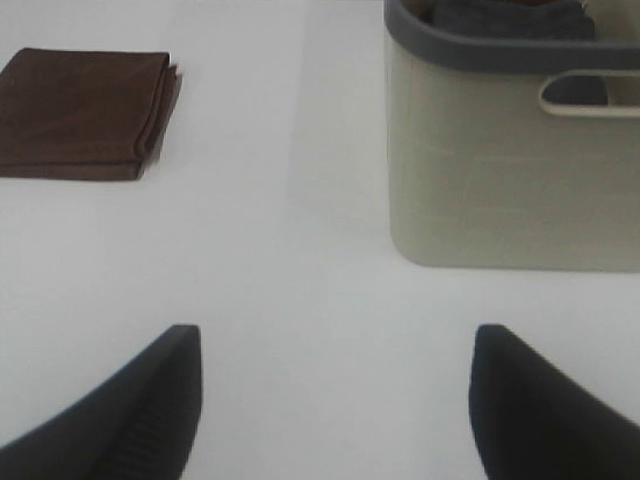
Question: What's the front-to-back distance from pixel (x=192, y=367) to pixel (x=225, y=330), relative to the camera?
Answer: Roughly 311 mm.

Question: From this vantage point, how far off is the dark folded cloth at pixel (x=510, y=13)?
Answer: Roughly 535 mm.

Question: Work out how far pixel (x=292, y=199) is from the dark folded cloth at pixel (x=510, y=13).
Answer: Roughly 273 mm.

